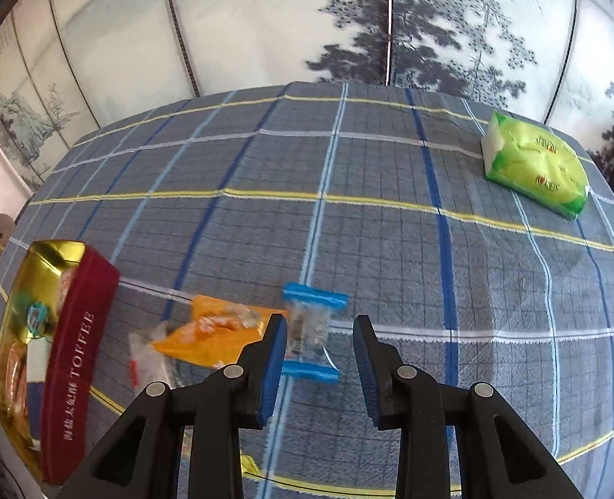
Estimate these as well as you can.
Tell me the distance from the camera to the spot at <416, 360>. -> 14.3 cm
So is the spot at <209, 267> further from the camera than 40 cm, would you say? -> No
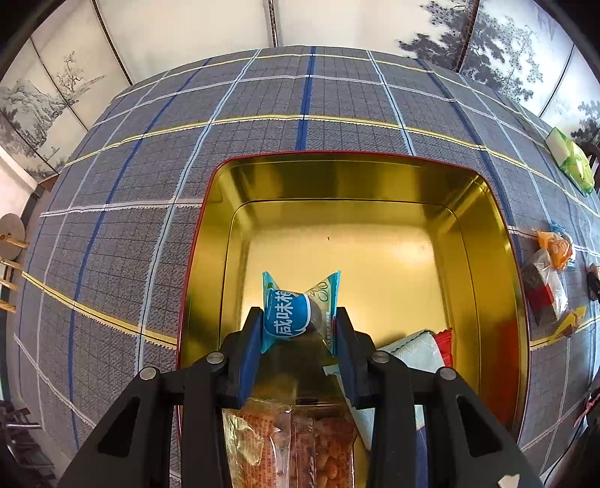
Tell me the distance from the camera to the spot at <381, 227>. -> 15.2 cm
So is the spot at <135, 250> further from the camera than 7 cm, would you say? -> Yes
